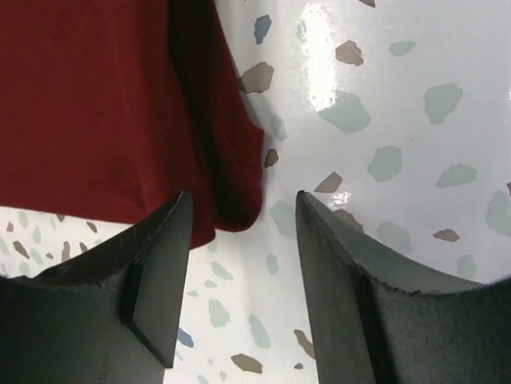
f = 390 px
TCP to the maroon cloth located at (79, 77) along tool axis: 6.3 centimeters.
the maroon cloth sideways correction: Left 7.8 centimeters.
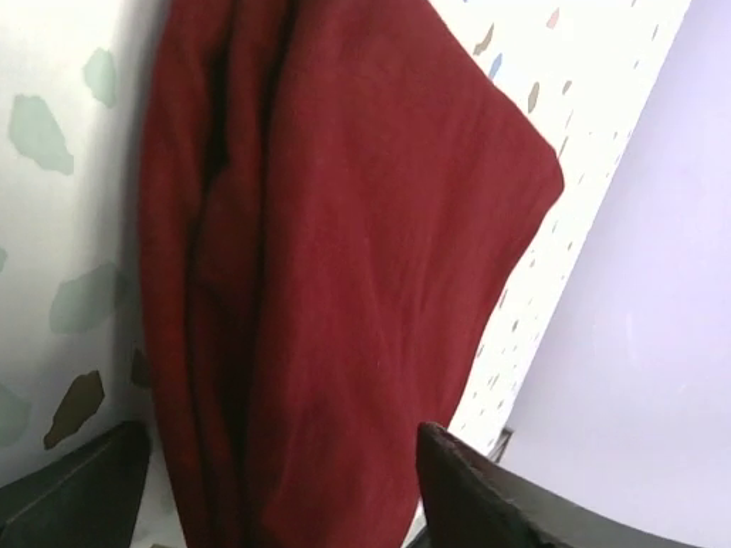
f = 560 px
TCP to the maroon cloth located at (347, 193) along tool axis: 4.8 centimeters.
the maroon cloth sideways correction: Right 1.8 centimeters.
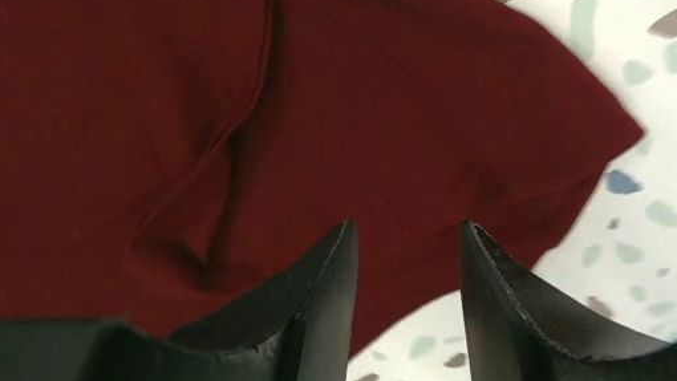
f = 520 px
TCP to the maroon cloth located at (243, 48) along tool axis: 9.3 centimeters.
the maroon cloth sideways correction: Left 6.7 centimeters.
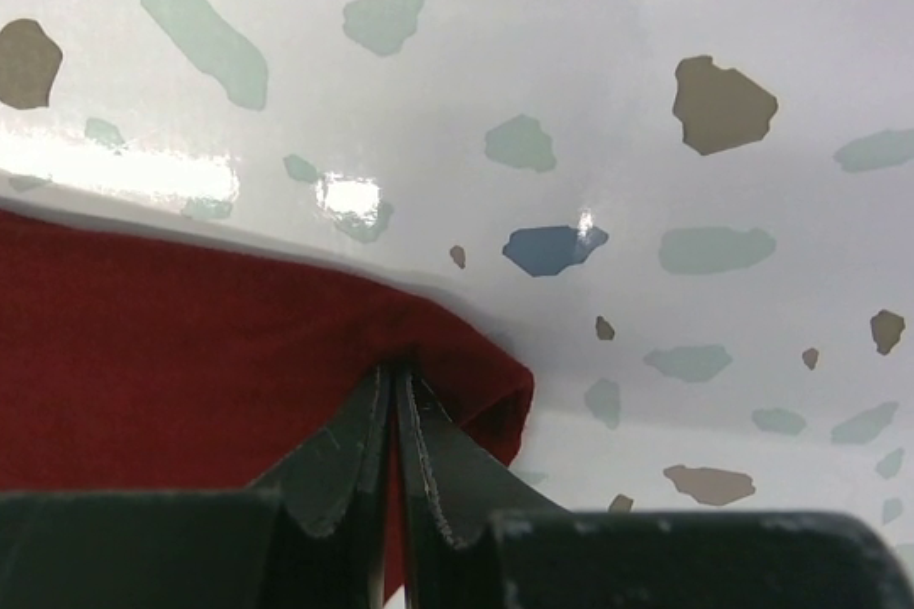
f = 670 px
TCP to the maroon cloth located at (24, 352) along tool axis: 1.0 centimeters.
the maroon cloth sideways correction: Left 8.8 centimeters.
